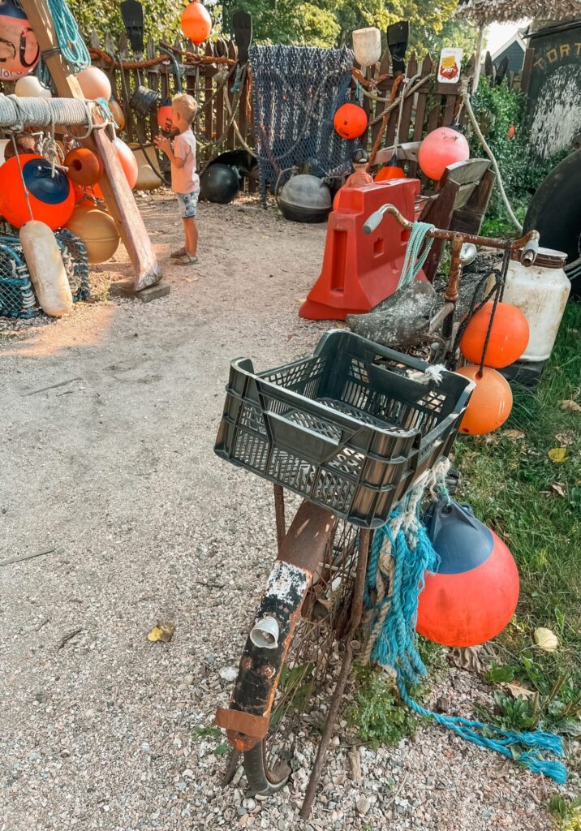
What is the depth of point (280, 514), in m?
1.843
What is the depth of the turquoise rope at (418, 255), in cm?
298.7
